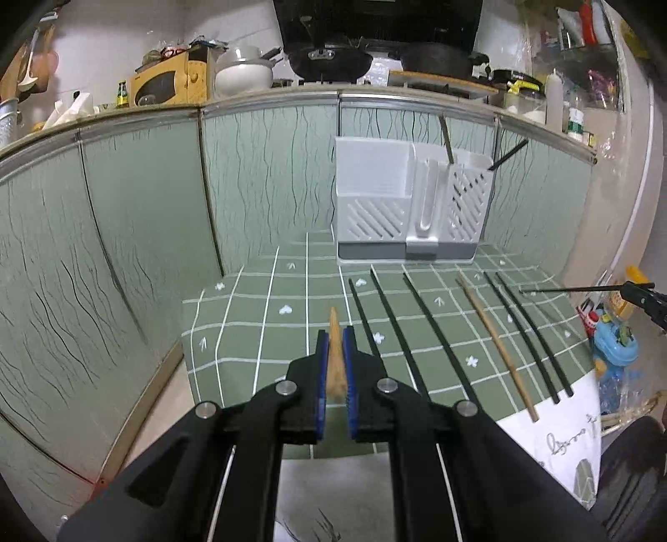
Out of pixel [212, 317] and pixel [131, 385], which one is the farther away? pixel [131, 385]
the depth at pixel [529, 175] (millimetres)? 554
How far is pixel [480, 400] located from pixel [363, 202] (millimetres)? 276
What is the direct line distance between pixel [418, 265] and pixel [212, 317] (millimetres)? 305
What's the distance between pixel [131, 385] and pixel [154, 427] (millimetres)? 157
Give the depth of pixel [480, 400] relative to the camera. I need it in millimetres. 193
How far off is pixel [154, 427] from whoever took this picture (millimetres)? 514
